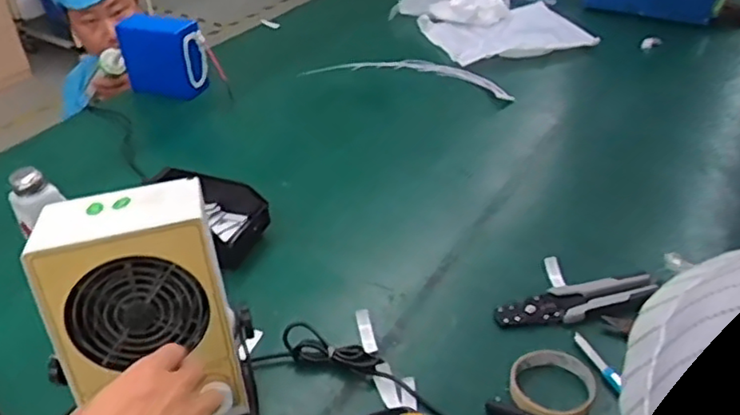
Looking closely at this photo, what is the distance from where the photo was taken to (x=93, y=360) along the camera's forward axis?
52.9cm

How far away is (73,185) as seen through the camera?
979mm

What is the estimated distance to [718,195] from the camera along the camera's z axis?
0.91m

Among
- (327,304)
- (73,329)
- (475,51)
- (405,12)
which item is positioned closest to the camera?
(73,329)

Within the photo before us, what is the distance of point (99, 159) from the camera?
3.420 ft

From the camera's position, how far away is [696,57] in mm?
1275

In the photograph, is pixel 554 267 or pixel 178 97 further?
pixel 178 97

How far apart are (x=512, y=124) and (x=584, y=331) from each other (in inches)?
19.07

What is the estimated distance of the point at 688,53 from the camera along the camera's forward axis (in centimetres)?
129.3

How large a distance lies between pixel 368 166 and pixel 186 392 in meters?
0.66

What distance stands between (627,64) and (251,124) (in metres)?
0.78

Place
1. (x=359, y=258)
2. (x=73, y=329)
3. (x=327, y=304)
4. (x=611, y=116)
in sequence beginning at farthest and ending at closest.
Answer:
1. (x=611, y=116)
2. (x=359, y=258)
3. (x=327, y=304)
4. (x=73, y=329)

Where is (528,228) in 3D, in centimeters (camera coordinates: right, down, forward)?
(22.8, 3.1, 90.6)

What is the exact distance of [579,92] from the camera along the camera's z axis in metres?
1.18

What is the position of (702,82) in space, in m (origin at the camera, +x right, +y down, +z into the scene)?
(0.622, -0.234, 1.179)

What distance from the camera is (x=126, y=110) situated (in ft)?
3.84

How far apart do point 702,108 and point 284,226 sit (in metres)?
0.78

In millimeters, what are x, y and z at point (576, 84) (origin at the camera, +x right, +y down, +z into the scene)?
(396, -235, 1206)

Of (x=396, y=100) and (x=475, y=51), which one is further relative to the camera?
(x=475, y=51)

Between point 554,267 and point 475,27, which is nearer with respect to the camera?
point 554,267

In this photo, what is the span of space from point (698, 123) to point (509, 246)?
499 millimetres

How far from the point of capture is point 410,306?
0.75 meters

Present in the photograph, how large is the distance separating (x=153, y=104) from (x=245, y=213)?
1.459ft
